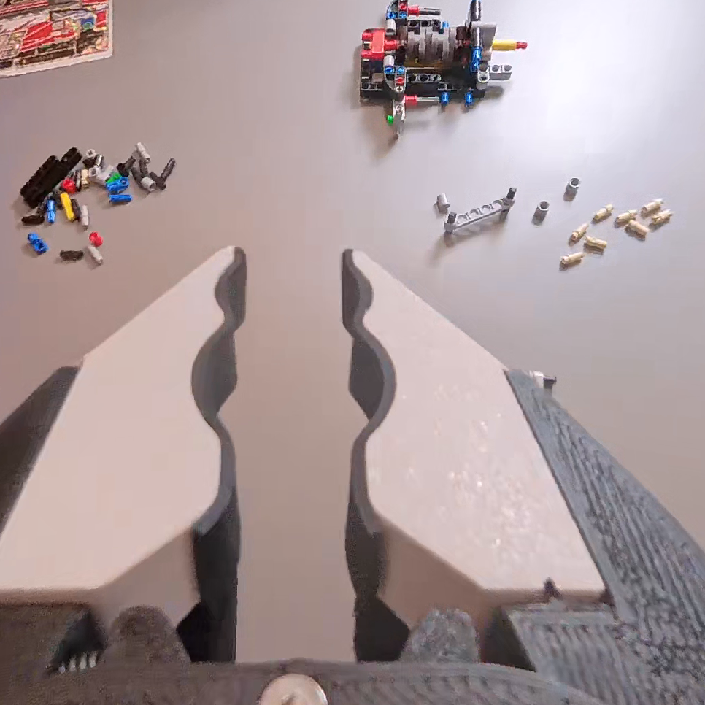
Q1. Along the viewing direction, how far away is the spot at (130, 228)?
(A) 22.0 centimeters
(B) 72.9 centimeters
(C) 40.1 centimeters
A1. C

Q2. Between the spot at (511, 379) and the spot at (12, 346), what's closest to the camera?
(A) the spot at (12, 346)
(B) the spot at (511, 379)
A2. B

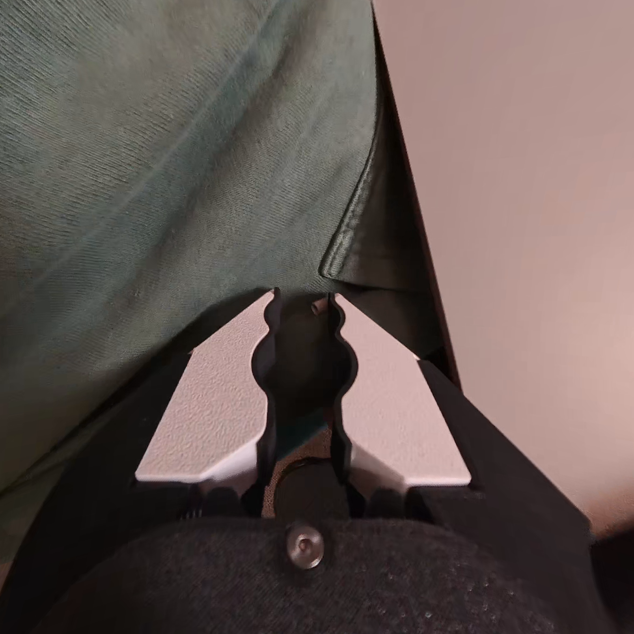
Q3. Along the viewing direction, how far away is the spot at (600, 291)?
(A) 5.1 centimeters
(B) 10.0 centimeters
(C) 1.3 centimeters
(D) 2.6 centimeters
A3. B

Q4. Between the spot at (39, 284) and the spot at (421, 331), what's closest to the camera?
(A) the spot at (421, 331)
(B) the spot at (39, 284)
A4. B

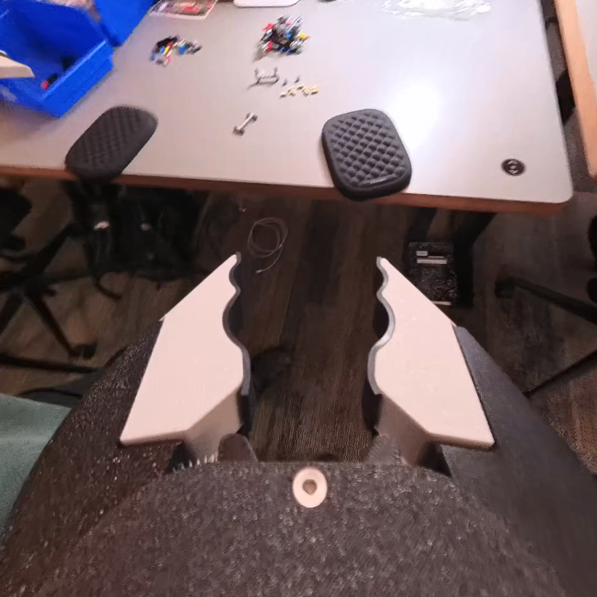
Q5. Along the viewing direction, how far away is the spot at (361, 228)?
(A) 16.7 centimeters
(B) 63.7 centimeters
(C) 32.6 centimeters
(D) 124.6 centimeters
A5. D

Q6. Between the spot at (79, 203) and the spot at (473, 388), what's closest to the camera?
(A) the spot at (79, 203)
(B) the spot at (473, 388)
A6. B

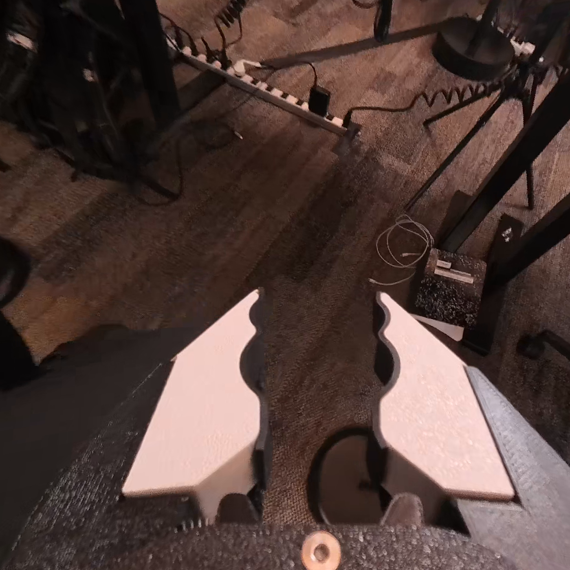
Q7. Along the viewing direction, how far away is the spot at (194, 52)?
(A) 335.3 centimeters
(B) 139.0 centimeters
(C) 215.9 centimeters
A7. B

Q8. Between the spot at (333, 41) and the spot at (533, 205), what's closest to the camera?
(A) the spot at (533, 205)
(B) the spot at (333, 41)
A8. A

